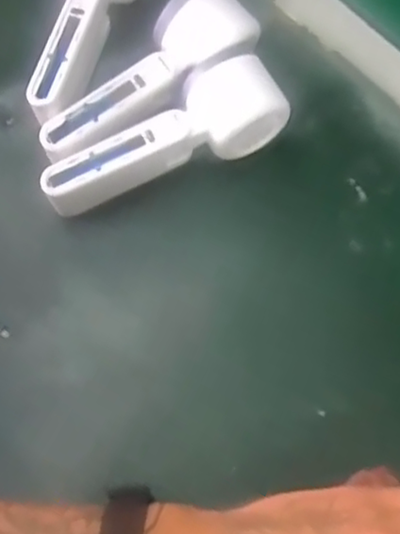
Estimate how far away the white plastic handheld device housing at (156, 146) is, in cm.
41.7
